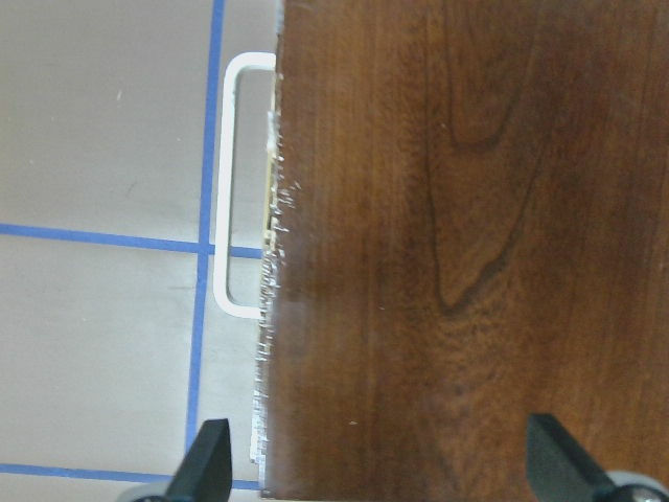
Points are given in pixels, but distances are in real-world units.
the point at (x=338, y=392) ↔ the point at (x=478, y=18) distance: 21.4 cm
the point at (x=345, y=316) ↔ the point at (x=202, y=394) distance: 27.8 cm
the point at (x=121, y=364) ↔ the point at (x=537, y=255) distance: 39.7 cm
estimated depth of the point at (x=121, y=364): 47.4 cm
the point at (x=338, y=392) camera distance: 27.0 cm
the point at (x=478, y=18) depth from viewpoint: 25.2 cm
